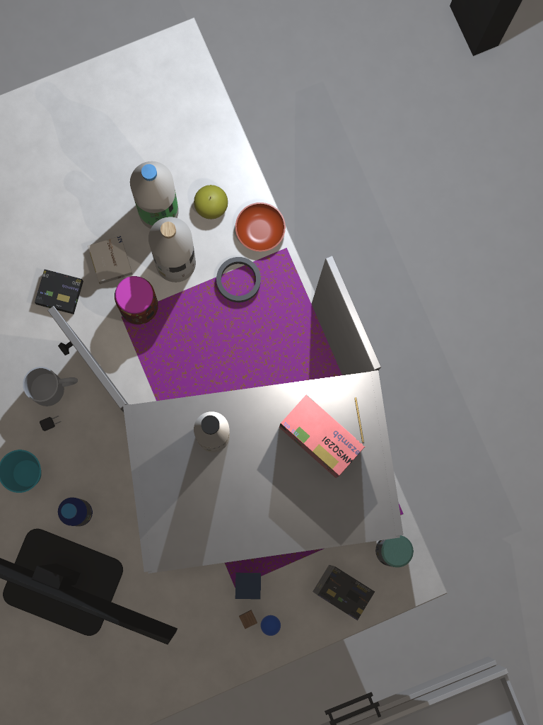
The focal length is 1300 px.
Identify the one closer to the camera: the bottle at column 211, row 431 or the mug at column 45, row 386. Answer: The bottle is closest.
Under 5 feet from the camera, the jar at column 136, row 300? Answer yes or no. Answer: no
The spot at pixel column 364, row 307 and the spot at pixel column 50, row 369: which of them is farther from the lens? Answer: It would be the spot at pixel column 364, row 307.
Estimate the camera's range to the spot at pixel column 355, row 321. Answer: About 7.8 feet from the camera.
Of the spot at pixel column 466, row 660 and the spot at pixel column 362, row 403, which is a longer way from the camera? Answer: Probably the spot at pixel column 466, row 660.
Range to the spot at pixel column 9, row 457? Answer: I'd estimate 8.9 feet.
